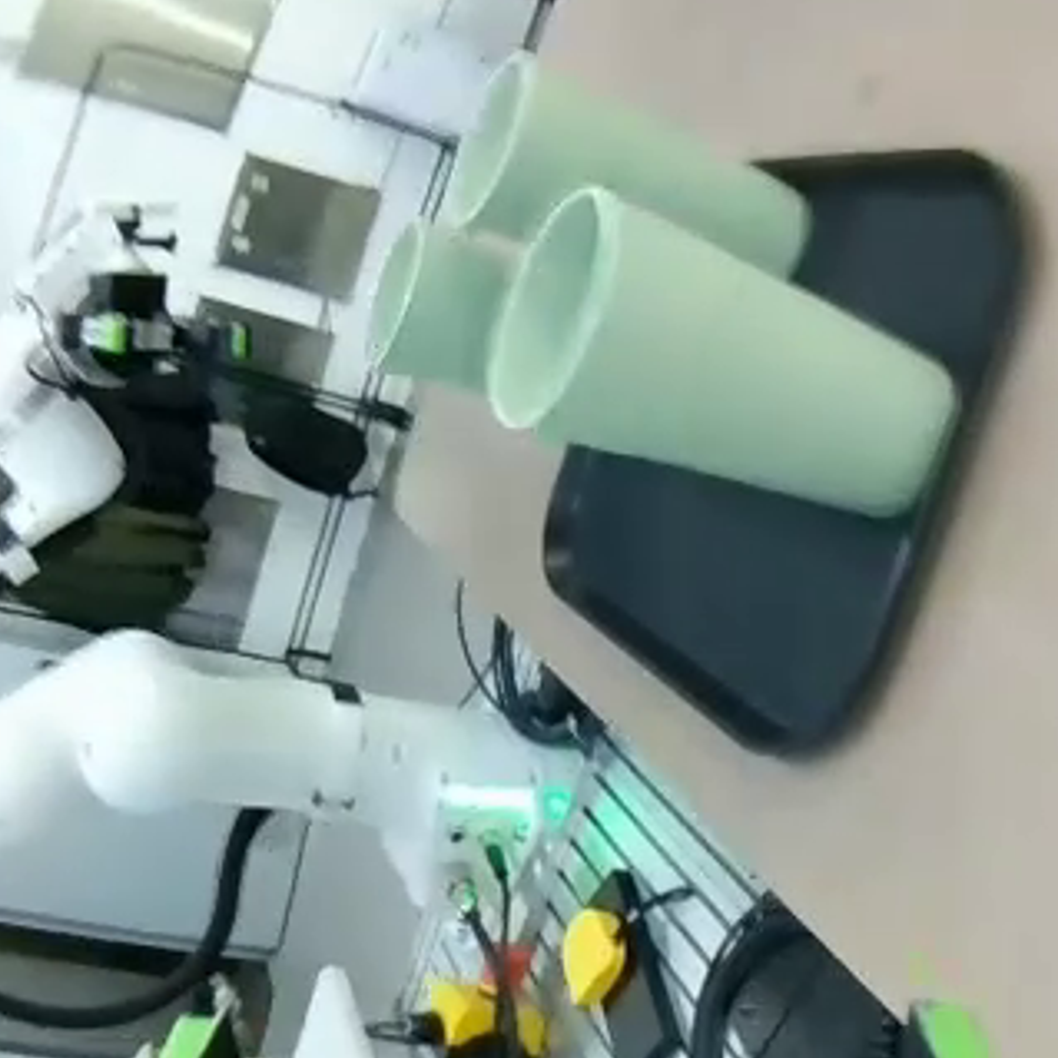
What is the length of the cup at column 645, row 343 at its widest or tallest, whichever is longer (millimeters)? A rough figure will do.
168 mm.
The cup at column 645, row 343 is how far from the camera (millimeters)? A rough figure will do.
364 mm.
